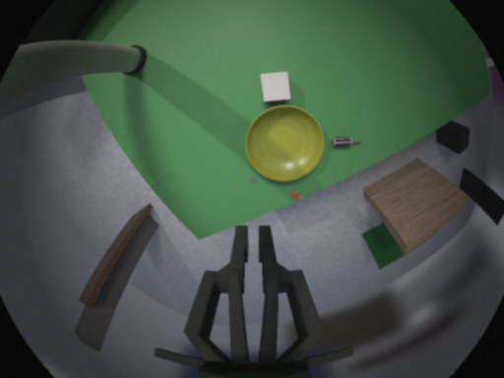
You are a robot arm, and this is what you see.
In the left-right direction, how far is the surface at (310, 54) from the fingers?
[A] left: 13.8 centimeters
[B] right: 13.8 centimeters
[B] right: 13.8 centimeters

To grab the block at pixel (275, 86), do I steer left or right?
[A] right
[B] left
[A] right

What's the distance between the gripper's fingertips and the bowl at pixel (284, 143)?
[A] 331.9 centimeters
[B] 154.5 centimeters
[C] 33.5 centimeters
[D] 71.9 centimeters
[C] 33.5 centimeters

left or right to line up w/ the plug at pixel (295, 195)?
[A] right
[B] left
[A] right

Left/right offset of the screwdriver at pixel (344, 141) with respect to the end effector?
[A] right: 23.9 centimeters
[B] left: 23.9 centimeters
[A] right: 23.9 centimeters

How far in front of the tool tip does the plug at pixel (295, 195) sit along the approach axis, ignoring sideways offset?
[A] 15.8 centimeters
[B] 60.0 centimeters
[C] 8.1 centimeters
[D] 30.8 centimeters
[D] 30.8 centimeters

